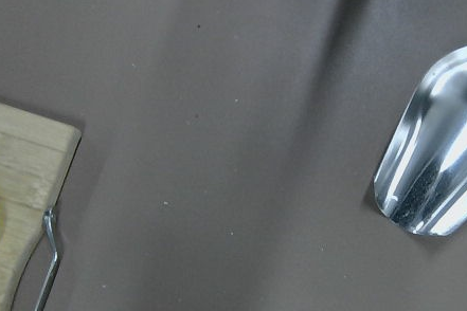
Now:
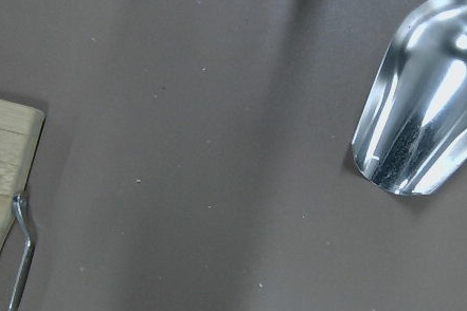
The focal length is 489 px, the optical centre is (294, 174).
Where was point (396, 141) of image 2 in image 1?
[416, 182]
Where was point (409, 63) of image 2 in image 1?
[432, 109]
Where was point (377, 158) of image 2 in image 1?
[396, 198]
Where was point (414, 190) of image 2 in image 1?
[431, 231]
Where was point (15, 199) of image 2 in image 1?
[47, 213]
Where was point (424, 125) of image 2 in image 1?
[443, 169]
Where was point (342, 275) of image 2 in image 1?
[356, 308]
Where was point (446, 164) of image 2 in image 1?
[463, 207]
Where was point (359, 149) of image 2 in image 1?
[380, 188]
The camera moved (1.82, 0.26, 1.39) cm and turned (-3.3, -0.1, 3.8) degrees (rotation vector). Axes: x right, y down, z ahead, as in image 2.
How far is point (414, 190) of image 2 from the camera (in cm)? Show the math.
Match in image 1: (431, 231)
Lens distortion: small
Corrected for the turn = (431, 231) rotated by (3.3, 0.1, -3.8) degrees = (434, 193)
Disparity in x = 434 - 414 = 20 px
Pixels from centre = 434 - 294 = 140 px
Depth = (focal length * move right - pixels from centre * move ahead) / disparity = (489 * 1.82 - 140 * 1.39) / 20 = (889.98 - 194.6) / 20 = 695.38 / 20 = 34.8 cm
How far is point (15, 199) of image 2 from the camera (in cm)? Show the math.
Match in image 1: (47, 213)
Lens distortion: small
Corrected for the turn = (47, 213) rotated by (3.3, 0.1, -3.8) degrees = (51, 201)
Disparity in x = 51 - 15 = 36 px
Pixels from centre = 51 - 294 = -243 px
Depth = (focal length * move right - pixels from centre * move ahead) / disparity = (489 * 1.82 - (-243) * 1.39) / 36 = (889.98 - (-337.77)) / 36 = 1227.75 / 36 = 34.1 cm
